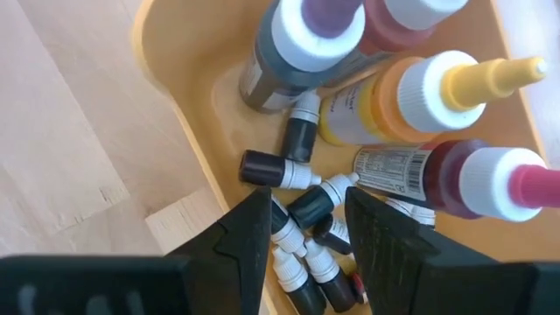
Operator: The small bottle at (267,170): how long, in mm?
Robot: 50 mm
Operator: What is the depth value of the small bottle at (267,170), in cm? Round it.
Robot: 17 cm
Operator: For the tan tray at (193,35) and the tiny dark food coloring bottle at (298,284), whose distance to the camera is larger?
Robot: The tiny dark food coloring bottle
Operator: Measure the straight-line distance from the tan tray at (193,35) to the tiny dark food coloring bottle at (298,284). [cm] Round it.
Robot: 14 cm
